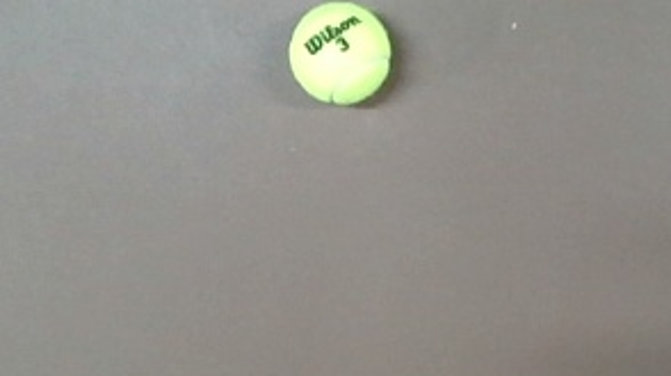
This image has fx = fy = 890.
In this image, the depth of the yellow-green tennis ball at x=338, y=44 is roughly 22.8 inches.
The yellow-green tennis ball at x=338, y=44 has a width of 2.6 inches.
